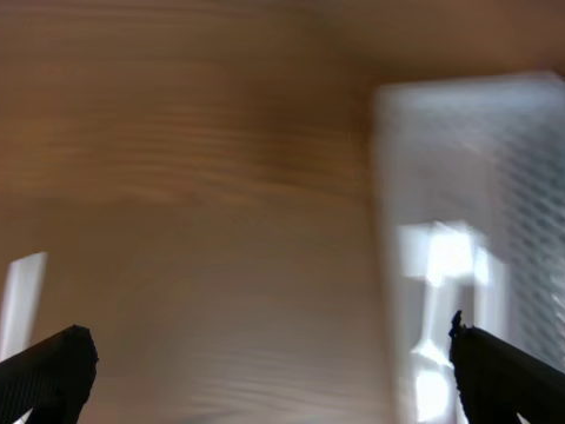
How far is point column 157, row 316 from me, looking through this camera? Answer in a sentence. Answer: The distance from the camera to point column 157, row 316 is 33.7 centimetres.
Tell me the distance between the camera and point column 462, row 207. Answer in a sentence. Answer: The picture puts point column 462, row 207 at a depth of 34.2 centimetres.
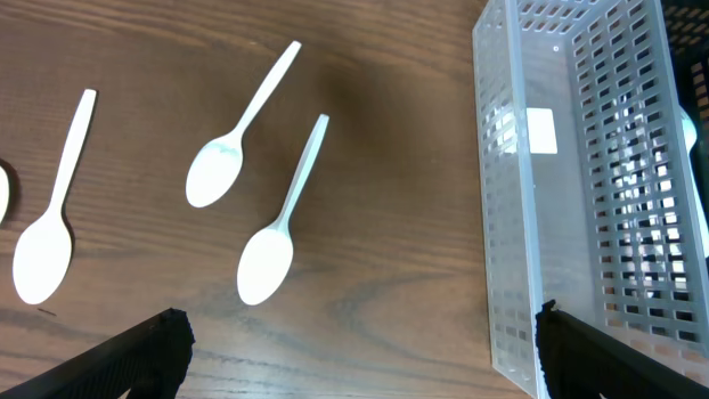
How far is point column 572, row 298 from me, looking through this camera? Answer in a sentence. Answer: The distance from the camera to point column 572, row 298 is 32.6 centimetres.
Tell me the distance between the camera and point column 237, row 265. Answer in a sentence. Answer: The picture puts point column 237, row 265 at a depth of 29.4 centimetres.
